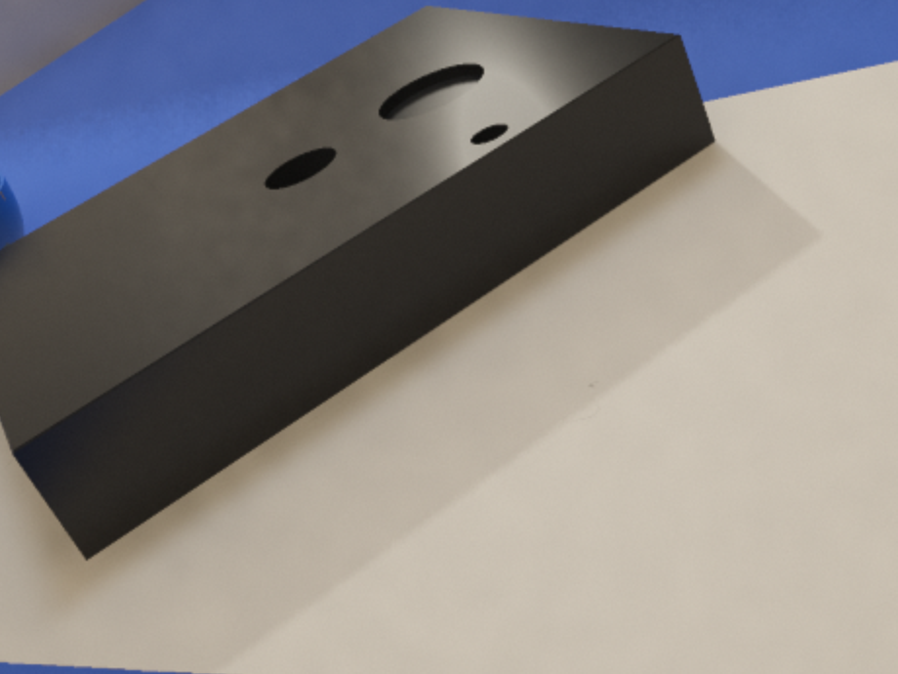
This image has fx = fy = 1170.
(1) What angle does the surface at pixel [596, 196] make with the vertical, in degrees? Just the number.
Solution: 0
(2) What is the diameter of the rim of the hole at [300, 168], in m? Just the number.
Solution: 0.023
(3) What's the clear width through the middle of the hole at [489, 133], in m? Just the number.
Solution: 0.010
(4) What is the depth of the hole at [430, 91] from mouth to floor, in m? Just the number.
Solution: 0.004
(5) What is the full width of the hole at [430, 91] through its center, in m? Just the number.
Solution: 0.034
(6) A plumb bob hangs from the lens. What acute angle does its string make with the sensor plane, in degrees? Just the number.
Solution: 29
